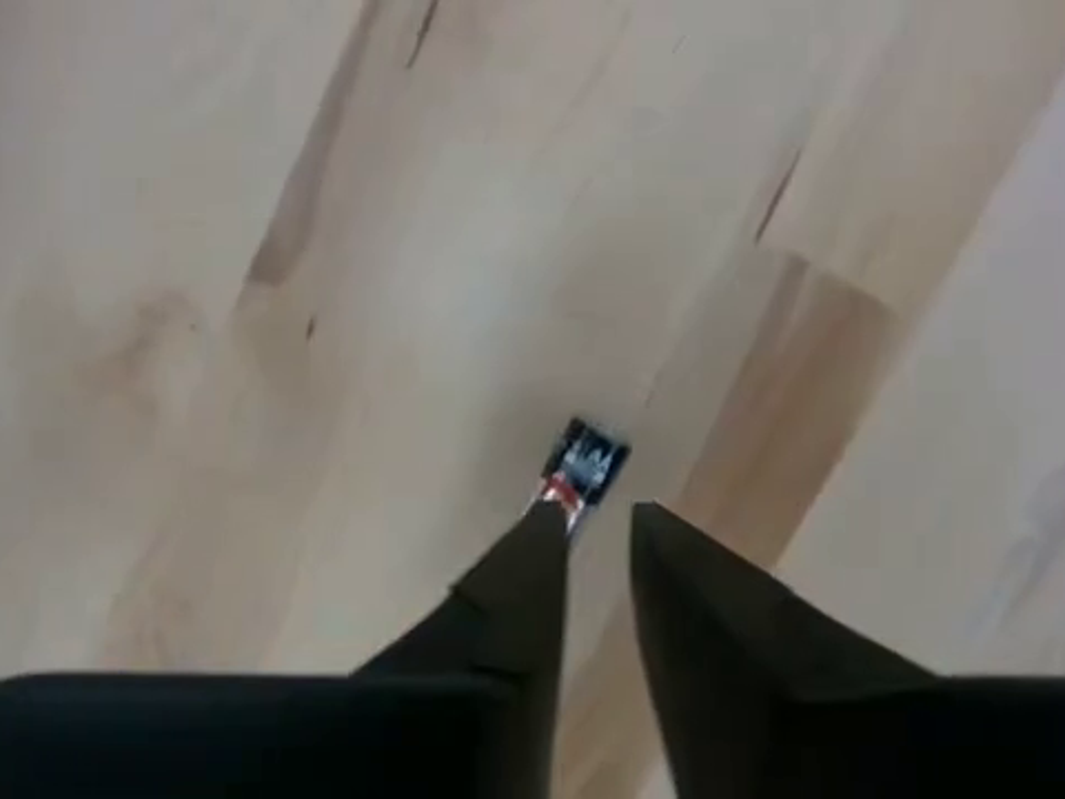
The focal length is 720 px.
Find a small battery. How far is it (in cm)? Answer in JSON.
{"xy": [577, 464], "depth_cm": 15.0}
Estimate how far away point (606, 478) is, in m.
0.151
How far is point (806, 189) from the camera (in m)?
0.144
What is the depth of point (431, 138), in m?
0.144
